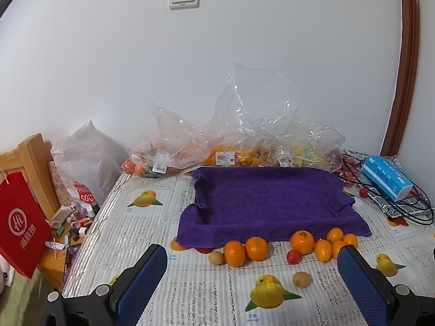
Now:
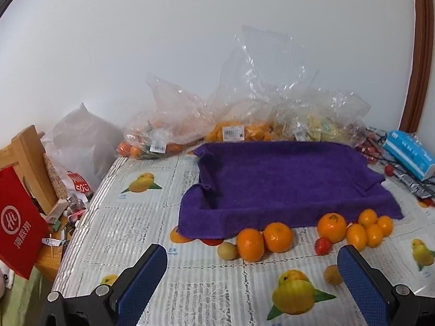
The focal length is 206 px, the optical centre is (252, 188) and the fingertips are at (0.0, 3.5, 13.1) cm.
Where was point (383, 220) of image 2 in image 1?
[349, 237]
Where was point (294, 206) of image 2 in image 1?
[272, 224]
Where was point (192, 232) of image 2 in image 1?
[189, 242]
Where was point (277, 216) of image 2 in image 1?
[258, 232]
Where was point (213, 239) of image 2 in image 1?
[205, 248]
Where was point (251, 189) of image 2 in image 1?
[238, 209]
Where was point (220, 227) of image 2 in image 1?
[211, 239]
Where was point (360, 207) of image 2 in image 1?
[330, 226]
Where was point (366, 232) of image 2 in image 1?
[331, 247]
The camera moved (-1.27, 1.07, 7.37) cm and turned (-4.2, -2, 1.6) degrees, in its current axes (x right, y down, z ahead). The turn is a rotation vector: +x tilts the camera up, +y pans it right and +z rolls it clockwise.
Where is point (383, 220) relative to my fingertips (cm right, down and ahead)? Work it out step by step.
Same point in image 1: (349, 237)
Lens distortion: too large to triangulate
Estimated depth: about 28.2 cm
Right of the camera: about 21.2 cm
Down from the camera: about 5.3 cm
From the fingertips = (right, down, depth) - fingertips = (21.2, 5.3, 28.2) - (0.0, 3.5, 13.1) = (21.2, 1.8, 15.1) cm
Would closing now pinch that exact spot? no
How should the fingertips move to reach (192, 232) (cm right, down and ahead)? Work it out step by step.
Same point in image 1: (189, 242)
Lens distortion: small
With the camera's turn undone = (189, 242) rotated by (4.2, 2, -1.6) degrees = (199, 227)
Shift in x = 199 - 192 = 7 px, too small to triangulate
Estimated depth: about 28.0 cm
Right of the camera: about -8.6 cm
Down from the camera: about 6.4 cm
From the fingertips = (right, down, depth) - fingertips = (-8.6, 6.4, 28.0) - (0.0, 3.5, 13.1) = (-8.6, 2.9, 14.9) cm
Would closing now pinch that exact spot? no
